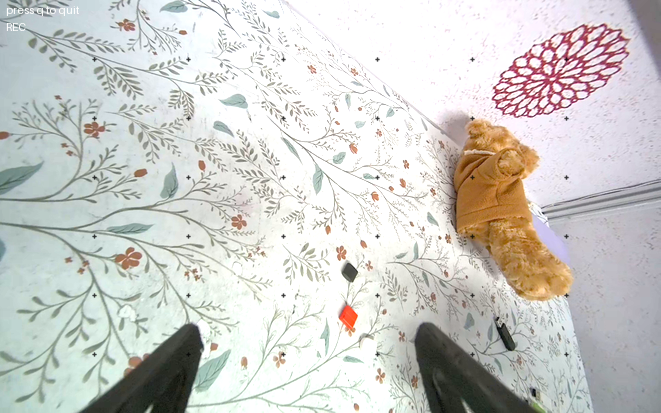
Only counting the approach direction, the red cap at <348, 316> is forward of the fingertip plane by 12cm.
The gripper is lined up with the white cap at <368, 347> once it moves 6cm right and 17cm down.
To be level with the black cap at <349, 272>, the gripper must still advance 15cm.
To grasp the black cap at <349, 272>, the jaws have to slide right.
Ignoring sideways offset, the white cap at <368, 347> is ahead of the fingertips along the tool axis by 11cm.
